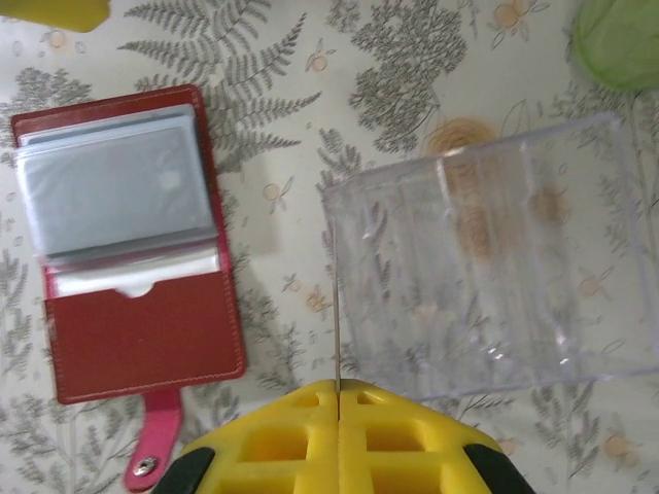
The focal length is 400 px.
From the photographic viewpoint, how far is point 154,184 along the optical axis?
20.5 cm

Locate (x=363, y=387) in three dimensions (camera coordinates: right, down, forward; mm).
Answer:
(7, 30, 84)

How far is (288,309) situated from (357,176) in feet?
0.266

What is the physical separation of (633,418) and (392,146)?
199 millimetres

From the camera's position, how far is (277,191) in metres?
0.218

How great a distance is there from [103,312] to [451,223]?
193mm

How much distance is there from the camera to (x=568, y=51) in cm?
21.0

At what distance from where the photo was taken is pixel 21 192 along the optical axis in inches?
8.70

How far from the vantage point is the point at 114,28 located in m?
0.217

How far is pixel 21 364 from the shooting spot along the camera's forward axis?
22.4 cm

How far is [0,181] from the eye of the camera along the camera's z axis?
0.221 meters

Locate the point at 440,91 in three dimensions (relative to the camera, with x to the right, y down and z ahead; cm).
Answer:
(5.8, -8.3, 21.4)

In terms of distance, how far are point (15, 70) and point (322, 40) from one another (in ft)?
0.555

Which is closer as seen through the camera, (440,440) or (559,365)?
(440,440)

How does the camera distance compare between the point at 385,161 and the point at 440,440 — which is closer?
the point at 440,440

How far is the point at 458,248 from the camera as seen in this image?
0.710 ft

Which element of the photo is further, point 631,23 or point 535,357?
point 535,357
